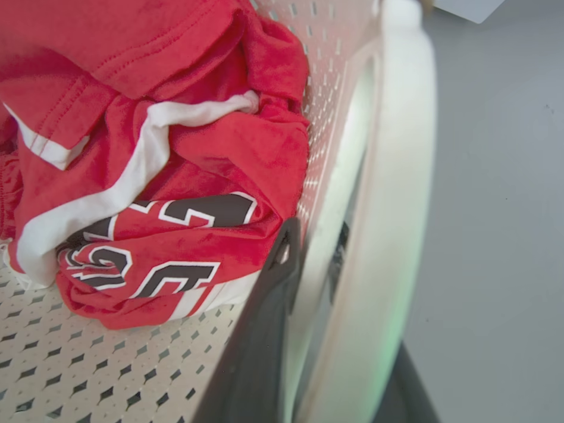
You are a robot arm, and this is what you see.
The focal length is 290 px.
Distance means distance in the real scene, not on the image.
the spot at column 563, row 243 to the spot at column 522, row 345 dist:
16.9 cm
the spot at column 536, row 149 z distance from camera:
42.2 cm
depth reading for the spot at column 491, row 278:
40.6 cm
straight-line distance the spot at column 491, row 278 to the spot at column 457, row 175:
16.2 cm
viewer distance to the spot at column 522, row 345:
38.9 cm
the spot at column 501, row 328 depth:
38.2 cm
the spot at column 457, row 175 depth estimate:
42.4 cm
